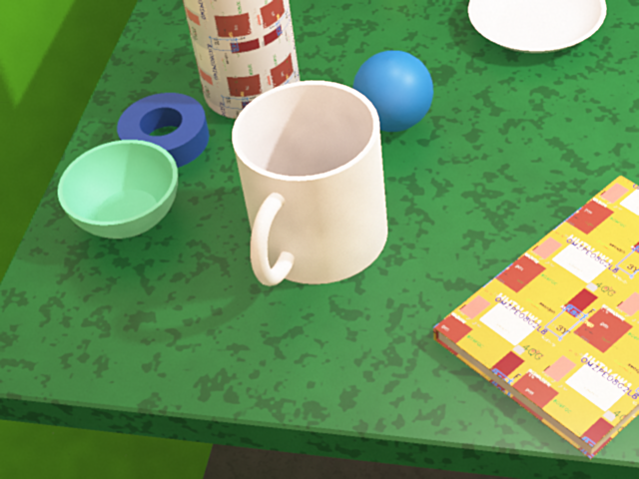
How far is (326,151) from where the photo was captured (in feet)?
2.592

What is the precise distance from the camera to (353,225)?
0.728 m

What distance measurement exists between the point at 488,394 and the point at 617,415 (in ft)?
0.248

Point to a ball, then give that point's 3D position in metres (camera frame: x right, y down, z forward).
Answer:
[395, 89], at (0.053, -0.104, 0.808)

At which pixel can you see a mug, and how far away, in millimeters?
[317, 209], 707 millimeters

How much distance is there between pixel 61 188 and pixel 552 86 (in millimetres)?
366

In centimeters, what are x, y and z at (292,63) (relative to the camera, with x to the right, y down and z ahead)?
(-2.0, -13.0, 85.8)

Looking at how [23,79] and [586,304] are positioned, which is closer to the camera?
[586,304]

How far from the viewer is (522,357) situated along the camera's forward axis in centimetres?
68.6

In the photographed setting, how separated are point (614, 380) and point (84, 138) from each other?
1.429 ft

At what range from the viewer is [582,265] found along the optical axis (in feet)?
2.393

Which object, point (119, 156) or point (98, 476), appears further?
point (98, 476)

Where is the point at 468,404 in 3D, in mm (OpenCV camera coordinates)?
(88, 97, 683)

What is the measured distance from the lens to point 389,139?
0.845 m

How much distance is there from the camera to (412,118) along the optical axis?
822mm

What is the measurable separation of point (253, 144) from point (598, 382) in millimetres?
264

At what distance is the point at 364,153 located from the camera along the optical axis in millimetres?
699

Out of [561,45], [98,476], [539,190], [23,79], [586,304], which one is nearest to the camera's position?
[586,304]

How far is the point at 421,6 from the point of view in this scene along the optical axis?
94.9 centimetres
